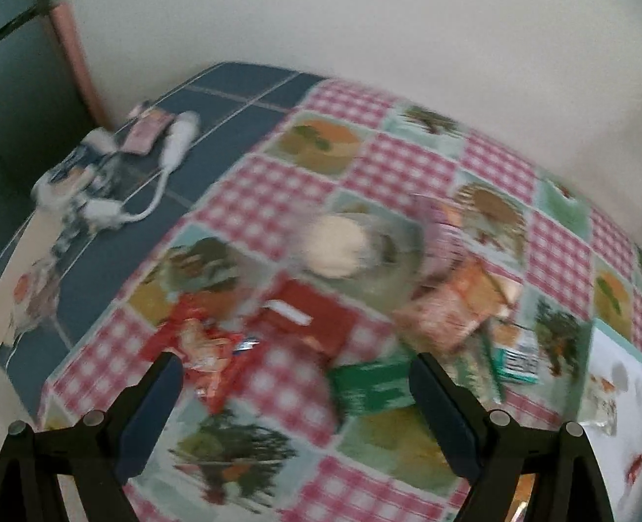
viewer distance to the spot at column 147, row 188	34 centimeters
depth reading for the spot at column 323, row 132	39 centimeters
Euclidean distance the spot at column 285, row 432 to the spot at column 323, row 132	36 centimeters
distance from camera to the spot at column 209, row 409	20 centimeters
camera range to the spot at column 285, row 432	21 centimeters
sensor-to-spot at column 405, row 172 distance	35 centimeters
